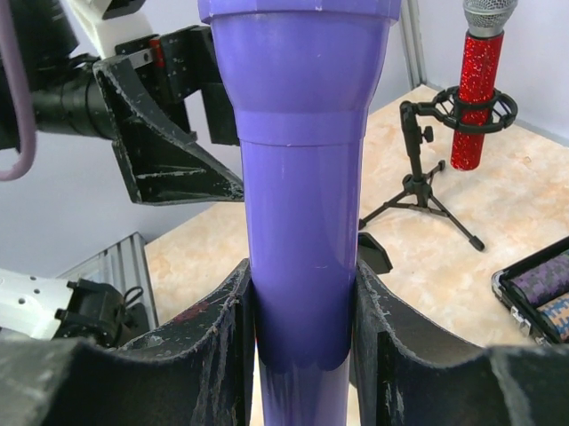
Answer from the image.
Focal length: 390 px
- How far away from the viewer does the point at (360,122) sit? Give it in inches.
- 3.8 inches.
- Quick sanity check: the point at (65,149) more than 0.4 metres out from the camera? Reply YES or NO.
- YES.
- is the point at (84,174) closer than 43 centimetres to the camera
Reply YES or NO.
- NO.
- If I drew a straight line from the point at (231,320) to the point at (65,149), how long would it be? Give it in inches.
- 28.7 inches.
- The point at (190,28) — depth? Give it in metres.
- 0.325 metres.
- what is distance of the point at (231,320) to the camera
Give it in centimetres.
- 9.2 centimetres.
